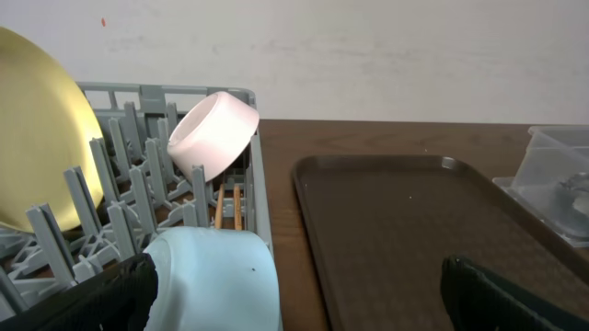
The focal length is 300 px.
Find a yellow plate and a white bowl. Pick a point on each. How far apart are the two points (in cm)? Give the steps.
Yellow plate: pixel (50, 127), depth ≈ 30.2 cm
White bowl: pixel (213, 132), depth ≈ 31.3 cm
Difference across the image ≈ 16.5 cm
Depth difference = 31.3 − 30.2 = 1.1 cm
Total distance = √(difference across the image² + depth difference²) = √(16.5² + 1.1²) = 16.5 cm
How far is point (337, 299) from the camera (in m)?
0.272
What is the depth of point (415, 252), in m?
0.329
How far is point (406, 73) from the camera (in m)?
0.605
